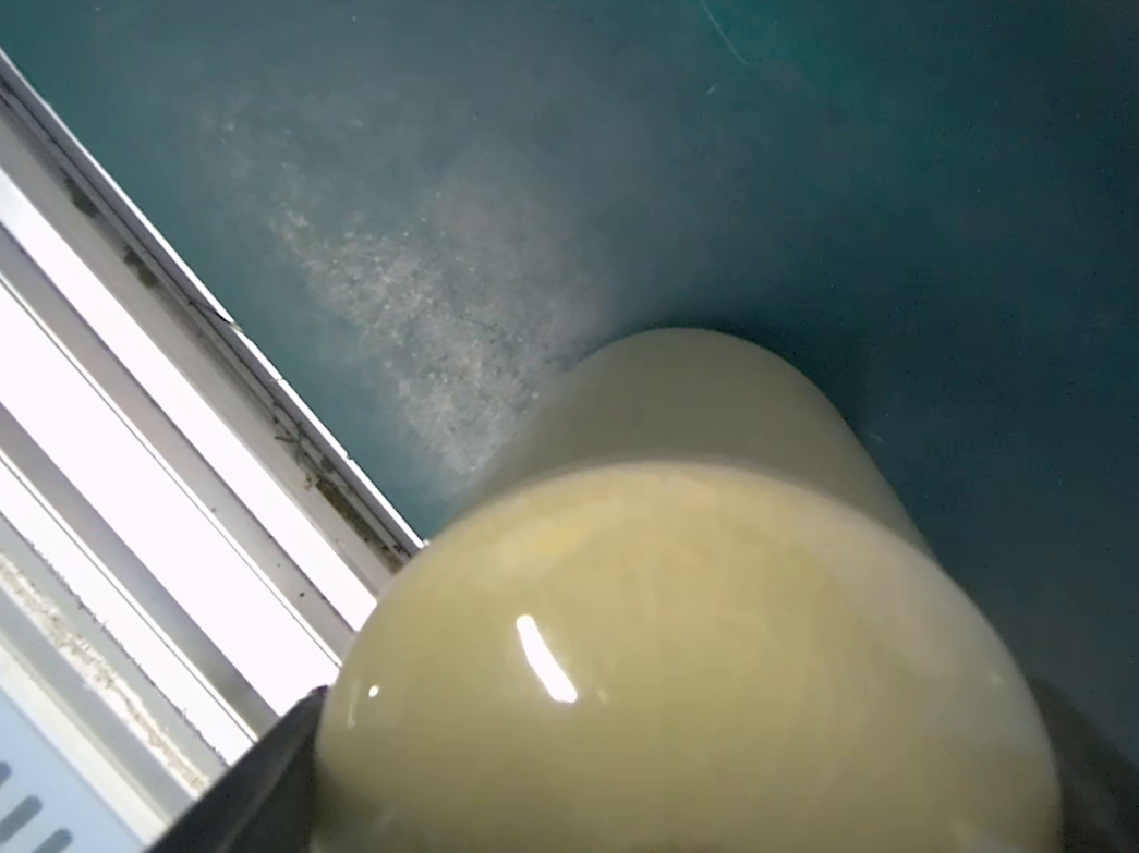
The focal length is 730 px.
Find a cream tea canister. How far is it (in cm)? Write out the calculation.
Position in the image: (686, 682)
Edges: (341, 672), (1020, 672)
Apparent span = 1020 − 341 = 679 px
Real span ≈ 6.7 cm
Distance from the camera = focal length × real span / apparent span = 730 × 6.7 / 679 = 7.2 cm
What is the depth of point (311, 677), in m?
0.181
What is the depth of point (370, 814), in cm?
7.1
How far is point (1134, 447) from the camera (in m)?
0.172
